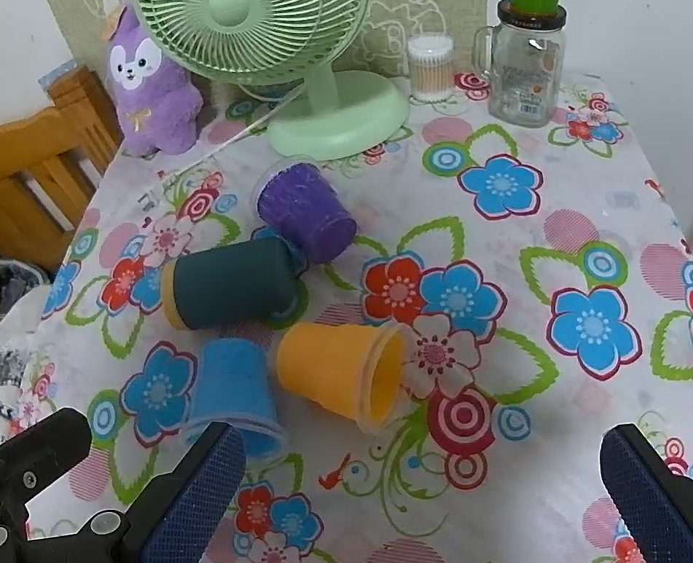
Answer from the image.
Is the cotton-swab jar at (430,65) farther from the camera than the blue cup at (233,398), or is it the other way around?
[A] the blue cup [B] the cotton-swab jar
[B]

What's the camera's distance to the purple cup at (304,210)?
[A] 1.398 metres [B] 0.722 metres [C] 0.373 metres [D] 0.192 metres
[C]

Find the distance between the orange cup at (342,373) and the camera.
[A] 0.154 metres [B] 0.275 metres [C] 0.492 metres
[B]

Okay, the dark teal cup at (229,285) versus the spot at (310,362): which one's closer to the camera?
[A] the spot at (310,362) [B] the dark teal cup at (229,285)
[A]

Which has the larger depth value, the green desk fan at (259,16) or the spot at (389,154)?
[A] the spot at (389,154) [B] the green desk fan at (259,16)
[A]

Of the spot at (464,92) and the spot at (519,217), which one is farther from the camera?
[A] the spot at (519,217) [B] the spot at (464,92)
[B]

